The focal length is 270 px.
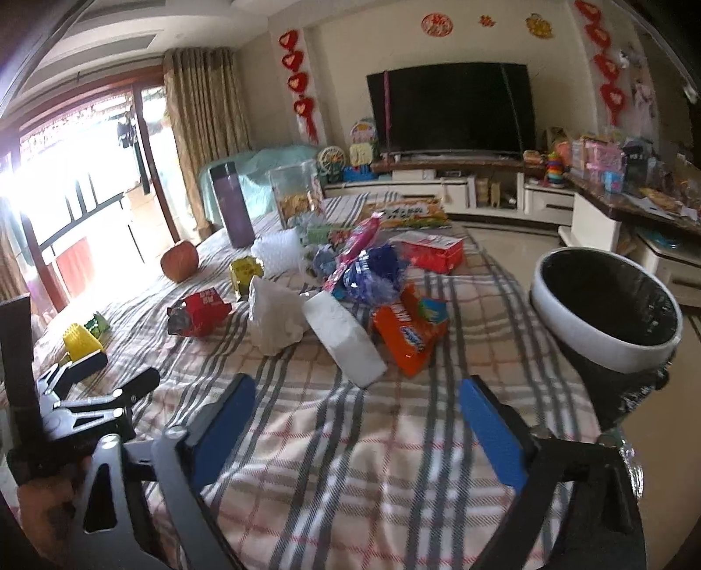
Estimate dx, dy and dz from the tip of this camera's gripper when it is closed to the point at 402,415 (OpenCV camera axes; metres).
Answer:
(0.031, 0.042, 0.040)

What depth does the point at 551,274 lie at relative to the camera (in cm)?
26.3

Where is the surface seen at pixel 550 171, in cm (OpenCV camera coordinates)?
(125.6, -83.3, 126.1)

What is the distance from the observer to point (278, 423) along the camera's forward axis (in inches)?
7.24

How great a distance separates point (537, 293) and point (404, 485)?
0.708 feet

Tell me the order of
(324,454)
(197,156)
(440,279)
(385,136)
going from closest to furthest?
(324,454)
(440,279)
(385,136)
(197,156)

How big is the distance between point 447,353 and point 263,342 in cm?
16.6

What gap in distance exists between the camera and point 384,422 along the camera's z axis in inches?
6.70

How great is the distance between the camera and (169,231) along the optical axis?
2.09 m

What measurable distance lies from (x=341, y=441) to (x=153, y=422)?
19.7 cm

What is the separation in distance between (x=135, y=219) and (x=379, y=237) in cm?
364.7

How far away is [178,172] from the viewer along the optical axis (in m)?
1.94

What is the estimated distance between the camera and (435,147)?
1680mm

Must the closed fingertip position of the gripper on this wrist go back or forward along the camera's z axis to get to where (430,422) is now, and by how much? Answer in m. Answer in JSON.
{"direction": "forward", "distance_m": 0.032}

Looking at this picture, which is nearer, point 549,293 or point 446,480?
point 446,480

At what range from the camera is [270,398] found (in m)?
0.21

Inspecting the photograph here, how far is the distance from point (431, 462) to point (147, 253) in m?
3.90

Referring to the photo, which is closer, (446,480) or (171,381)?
(446,480)

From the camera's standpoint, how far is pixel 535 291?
0.773 feet

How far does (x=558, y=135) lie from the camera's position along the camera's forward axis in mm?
1248

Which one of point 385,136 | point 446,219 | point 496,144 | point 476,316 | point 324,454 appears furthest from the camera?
point 385,136

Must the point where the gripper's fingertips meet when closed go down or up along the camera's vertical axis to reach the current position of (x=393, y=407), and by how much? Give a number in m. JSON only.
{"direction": "down", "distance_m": 0.038}

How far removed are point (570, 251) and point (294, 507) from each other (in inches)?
15.53

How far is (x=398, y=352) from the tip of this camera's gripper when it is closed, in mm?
67

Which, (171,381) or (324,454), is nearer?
(324,454)

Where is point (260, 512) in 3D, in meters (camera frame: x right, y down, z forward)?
(-0.060, 0.134, 0.123)

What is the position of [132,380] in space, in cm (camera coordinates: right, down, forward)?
(-16.0, 5.7, 13.8)
